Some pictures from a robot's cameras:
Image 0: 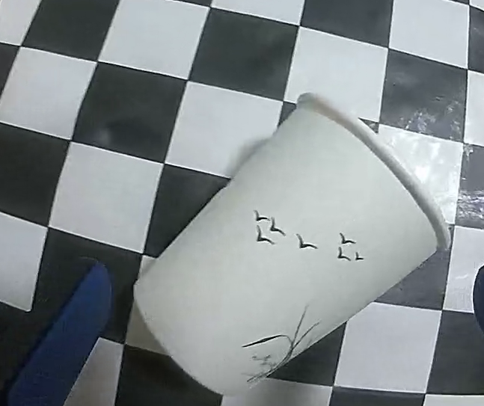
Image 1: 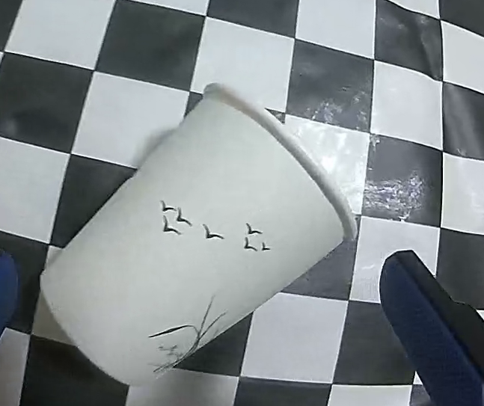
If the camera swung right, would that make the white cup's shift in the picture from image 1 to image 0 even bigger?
no
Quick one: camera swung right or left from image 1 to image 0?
left
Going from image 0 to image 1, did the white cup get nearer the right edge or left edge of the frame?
left edge
